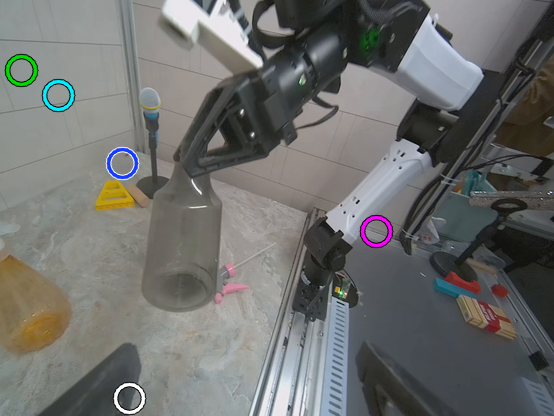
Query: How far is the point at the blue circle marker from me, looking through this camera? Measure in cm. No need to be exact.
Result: 75 centimetres
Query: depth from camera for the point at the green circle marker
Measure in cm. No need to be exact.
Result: 47 centimetres
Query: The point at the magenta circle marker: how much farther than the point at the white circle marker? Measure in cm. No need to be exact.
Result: 71 centimetres
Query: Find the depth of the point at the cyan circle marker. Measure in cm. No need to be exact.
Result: 55 centimetres
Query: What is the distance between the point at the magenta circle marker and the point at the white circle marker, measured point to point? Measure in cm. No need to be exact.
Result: 80 centimetres
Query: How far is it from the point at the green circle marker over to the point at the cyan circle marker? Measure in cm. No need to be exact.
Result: 8 centimetres
